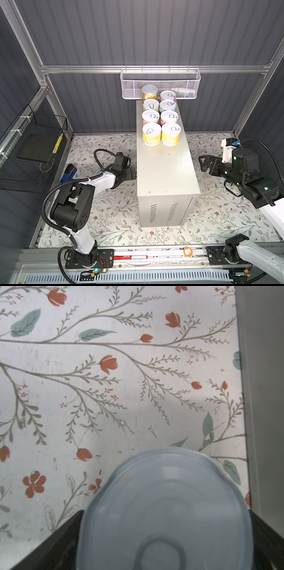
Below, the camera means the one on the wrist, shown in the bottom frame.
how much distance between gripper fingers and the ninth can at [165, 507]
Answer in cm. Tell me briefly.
That's about 2.9 cm.
